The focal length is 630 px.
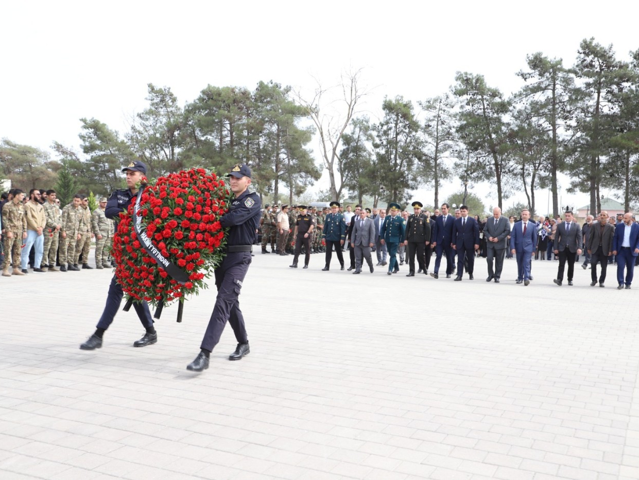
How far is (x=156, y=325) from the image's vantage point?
26.5ft

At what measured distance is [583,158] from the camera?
40.3m

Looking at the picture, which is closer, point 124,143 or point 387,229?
point 387,229

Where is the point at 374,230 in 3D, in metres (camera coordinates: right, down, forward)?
(1.51, -0.27, 17.47)

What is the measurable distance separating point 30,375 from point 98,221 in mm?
11274

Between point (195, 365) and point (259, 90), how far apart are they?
46306mm

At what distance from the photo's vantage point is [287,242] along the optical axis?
2576 cm

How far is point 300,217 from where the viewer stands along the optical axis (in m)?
18.5

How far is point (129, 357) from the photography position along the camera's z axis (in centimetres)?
633

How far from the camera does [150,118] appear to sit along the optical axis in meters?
53.5

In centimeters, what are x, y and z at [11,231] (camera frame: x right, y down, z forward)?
(-671, -18, 1373)

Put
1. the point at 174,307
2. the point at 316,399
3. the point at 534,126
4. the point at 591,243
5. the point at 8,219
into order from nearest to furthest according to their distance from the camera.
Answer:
the point at 316,399, the point at 174,307, the point at 8,219, the point at 591,243, the point at 534,126

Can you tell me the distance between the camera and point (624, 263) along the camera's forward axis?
15.7 meters

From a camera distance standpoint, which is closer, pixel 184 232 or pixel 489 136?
pixel 184 232

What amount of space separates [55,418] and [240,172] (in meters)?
2.76

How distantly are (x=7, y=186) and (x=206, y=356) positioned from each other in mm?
53061

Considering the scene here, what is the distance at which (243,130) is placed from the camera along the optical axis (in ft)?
157

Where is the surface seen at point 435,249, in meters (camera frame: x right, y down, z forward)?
(3.31, 0.28, 18.07)

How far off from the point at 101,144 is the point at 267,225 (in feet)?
107

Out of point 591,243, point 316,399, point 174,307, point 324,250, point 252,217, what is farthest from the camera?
point 324,250

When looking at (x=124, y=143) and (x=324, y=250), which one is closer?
(x=324, y=250)

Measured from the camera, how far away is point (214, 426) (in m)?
4.32

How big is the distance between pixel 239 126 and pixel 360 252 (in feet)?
105
